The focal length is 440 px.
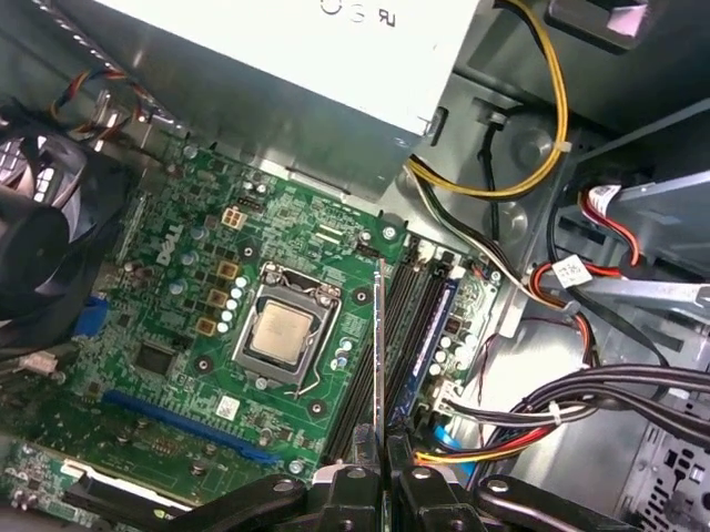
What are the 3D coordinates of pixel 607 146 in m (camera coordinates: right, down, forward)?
(0.148, -0.073, 0.255)

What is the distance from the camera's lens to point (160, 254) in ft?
0.89

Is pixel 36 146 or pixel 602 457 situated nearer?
pixel 36 146

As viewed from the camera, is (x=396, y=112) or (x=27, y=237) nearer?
(x=396, y=112)

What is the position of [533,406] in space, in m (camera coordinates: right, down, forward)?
(0.096, 0.072, 0.235)

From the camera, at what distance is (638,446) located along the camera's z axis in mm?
306

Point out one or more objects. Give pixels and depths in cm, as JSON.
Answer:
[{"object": "CPU socket", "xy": [277, 338], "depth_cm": 26.8}, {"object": "motherboard", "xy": [189, 321], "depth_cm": 27.1}]

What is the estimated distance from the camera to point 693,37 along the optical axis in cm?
17.8

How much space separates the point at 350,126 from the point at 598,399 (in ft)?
0.61

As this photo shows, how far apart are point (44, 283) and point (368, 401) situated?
184 millimetres

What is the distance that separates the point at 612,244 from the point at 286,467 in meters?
0.26

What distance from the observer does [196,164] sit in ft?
0.89

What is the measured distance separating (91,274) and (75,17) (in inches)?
4.65

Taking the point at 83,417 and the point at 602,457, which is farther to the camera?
the point at 602,457

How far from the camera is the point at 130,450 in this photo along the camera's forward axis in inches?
8.62

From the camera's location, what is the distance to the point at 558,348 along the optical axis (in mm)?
298

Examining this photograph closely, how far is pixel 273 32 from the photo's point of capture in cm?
13.1

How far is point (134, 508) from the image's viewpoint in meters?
0.20
